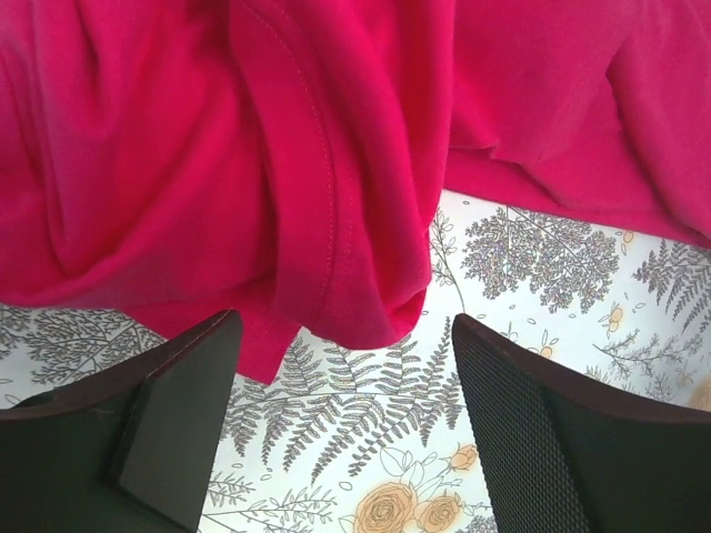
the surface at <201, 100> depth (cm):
14
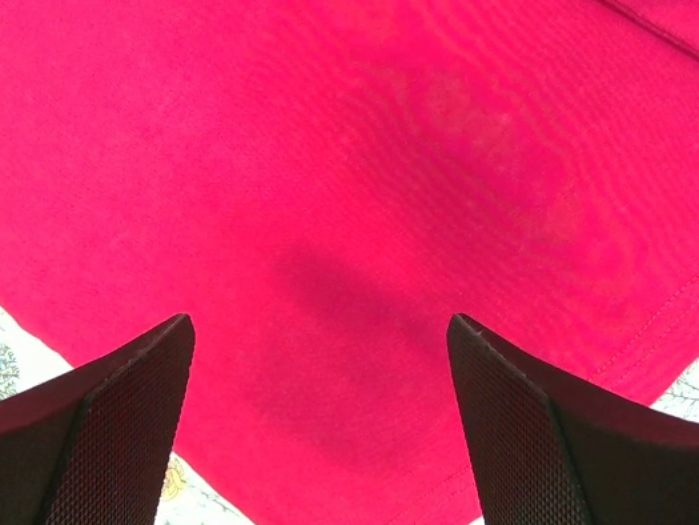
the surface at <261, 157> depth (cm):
20
